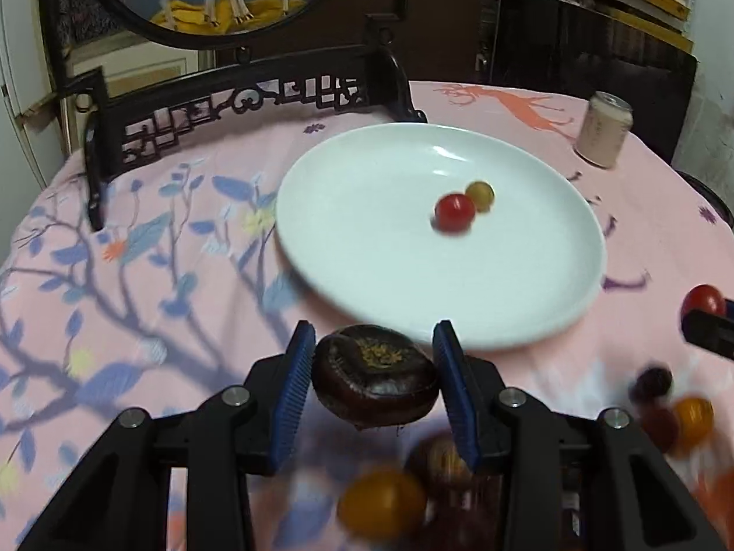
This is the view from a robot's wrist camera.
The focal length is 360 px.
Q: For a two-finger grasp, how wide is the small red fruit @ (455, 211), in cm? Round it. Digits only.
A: 3
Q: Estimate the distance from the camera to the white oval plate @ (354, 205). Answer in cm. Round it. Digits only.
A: 30
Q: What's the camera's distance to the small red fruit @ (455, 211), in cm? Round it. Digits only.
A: 27
